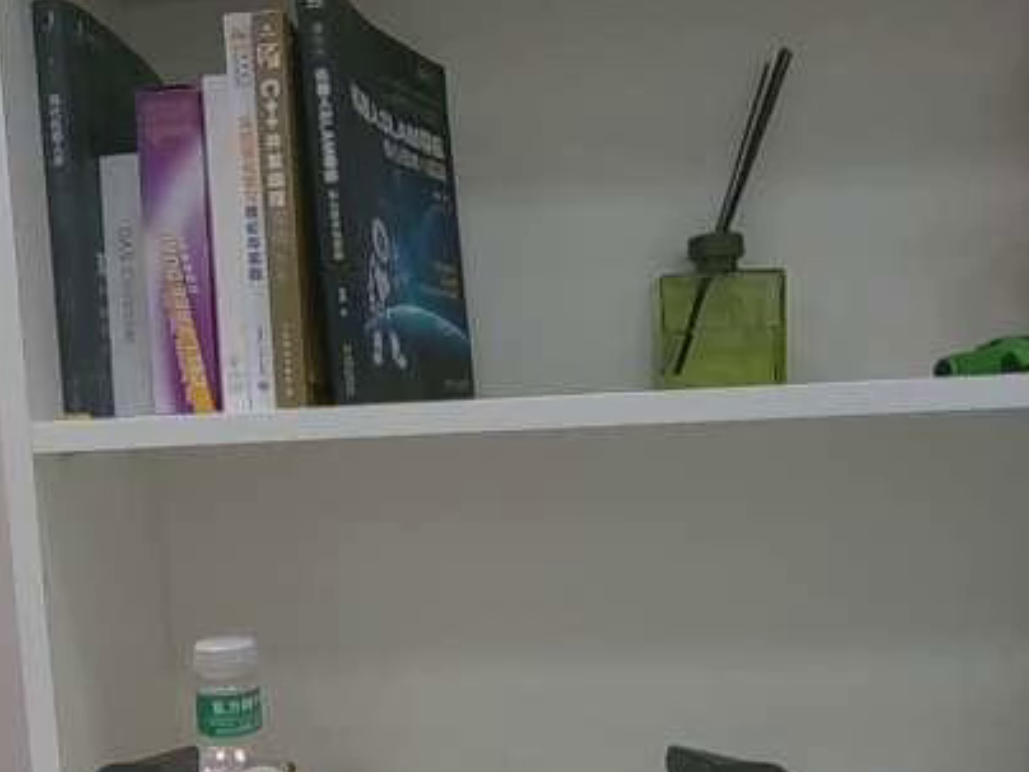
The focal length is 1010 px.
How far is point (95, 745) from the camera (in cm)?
66.7
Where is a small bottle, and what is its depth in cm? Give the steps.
Position in the image: (727, 342)
Endpoints: (660, 309), (783, 309)
Size in the image = 783 - 660 = 123 px
Actual size ≈ 8.9 cm
Distance from the camera = focal length * actual size / size in the image = 1010 * 8.9 / 123 = 73.1 cm
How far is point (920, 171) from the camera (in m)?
0.754
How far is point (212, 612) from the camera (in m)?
0.840
